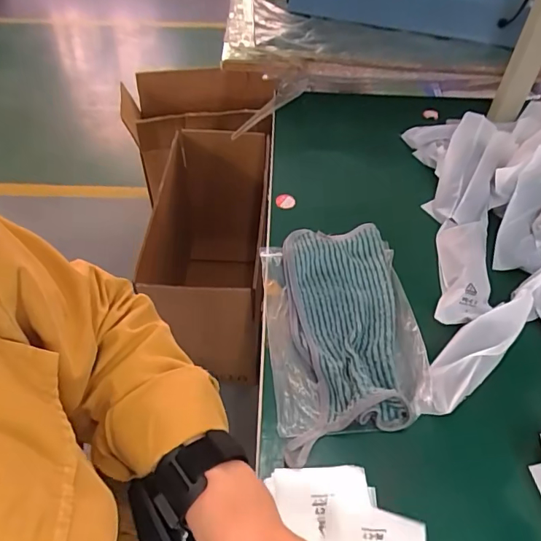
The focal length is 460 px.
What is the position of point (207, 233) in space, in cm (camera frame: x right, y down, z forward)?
(-20.4, -12.0, 148.9)

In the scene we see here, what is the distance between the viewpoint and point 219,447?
302mm

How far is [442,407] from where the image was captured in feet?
1.29

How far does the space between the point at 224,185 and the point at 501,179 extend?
0.96m

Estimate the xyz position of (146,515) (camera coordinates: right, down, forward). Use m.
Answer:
(-0.082, 0.163, 0.316)

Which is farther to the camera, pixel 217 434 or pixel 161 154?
pixel 161 154

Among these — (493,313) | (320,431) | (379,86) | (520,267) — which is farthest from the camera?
(379,86)

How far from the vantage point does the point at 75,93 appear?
217.8cm

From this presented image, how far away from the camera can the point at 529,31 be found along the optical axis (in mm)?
585

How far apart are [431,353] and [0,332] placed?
35.1 cm

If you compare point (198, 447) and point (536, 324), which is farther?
point (536, 324)

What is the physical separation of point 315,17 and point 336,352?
0.57m

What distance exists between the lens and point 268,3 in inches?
31.57

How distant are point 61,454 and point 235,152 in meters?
1.12

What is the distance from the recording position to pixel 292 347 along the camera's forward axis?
0.45 metres

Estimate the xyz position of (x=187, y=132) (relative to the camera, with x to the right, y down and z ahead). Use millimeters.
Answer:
(-226, -377, 1245)

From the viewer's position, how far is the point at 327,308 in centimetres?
47.4

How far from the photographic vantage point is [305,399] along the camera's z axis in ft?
1.36

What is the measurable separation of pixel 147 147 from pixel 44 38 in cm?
147.6

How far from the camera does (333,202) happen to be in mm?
628

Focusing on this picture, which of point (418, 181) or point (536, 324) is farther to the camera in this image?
point (418, 181)

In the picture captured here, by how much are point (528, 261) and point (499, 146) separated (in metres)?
0.16

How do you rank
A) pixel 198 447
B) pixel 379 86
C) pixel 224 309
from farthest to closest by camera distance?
pixel 224 309 → pixel 379 86 → pixel 198 447
